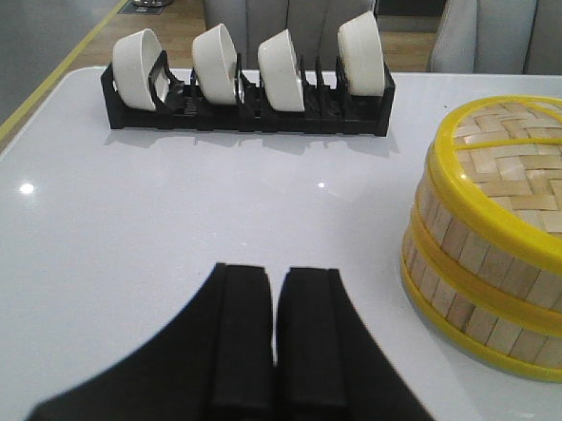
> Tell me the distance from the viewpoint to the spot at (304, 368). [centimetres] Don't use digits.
eight centimetres
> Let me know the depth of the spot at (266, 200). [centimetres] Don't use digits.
fifty-six centimetres
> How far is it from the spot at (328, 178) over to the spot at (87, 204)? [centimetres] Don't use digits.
twenty-nine centimetres
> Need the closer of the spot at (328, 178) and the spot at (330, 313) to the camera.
the spot at (330, 313)
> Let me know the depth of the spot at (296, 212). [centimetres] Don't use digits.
fifty-four centimetres
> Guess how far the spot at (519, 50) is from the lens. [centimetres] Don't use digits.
one hundred centimetres
